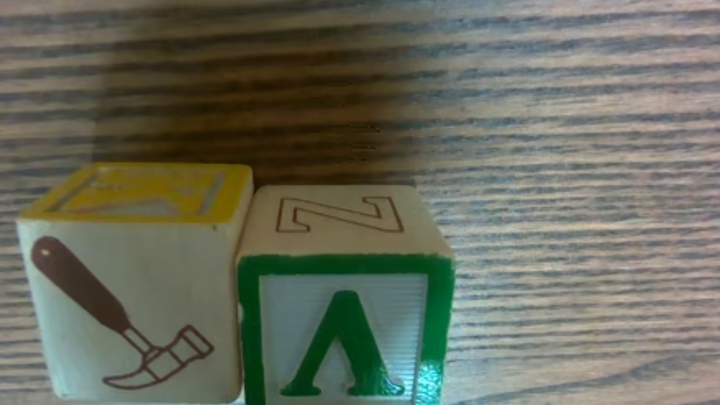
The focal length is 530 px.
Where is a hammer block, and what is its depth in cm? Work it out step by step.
Location: (128, 295)
Edges: (29, 280), (235, 284)
Size in pixels = √((235 − 29)² + (284 − 280)²) = 206 px
Actual size ≈ 2.9 cm
Depth = focal length × actual size / size in pixels = 530 × 2.9 / 206 = 7.5 cm
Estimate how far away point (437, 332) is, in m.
0.076
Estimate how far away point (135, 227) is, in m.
0.070
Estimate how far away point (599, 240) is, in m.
0.103
